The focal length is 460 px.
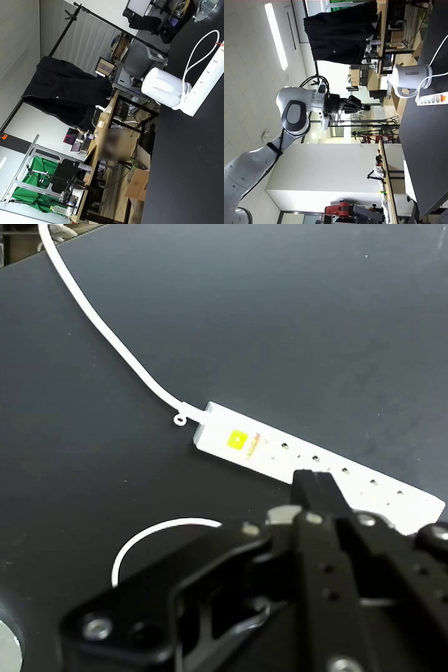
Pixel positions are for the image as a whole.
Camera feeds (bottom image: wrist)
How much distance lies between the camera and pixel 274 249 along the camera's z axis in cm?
48.4

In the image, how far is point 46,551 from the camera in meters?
0.52

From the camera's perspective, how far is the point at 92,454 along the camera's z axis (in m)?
0.51

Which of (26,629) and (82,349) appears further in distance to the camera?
(26,629)

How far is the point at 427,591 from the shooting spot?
90mm

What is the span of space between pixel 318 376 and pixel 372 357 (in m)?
0.07

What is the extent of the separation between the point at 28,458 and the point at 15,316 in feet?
0.48

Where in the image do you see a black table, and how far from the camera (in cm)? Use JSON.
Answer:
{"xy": [391, 349], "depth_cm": 53.8}

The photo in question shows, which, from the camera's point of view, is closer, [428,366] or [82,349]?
[82,349]

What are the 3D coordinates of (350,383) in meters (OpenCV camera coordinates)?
(0.149, -0.076, 0.539)

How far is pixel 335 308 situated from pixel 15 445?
380 millimetres

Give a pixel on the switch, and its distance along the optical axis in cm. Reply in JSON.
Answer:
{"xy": [236, 440], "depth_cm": 50.3}

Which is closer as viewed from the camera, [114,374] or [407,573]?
[407,573]

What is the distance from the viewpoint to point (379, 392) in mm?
550

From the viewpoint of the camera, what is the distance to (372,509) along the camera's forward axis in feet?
1.85

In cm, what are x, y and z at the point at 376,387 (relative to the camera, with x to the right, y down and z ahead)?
(18.4, -7.2, 54.7)

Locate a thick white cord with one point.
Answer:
(100, 327)

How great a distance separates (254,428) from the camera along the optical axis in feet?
1.65

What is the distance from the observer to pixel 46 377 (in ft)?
1.56

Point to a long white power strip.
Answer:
(329, 463)

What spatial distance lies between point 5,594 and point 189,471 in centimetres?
25.3
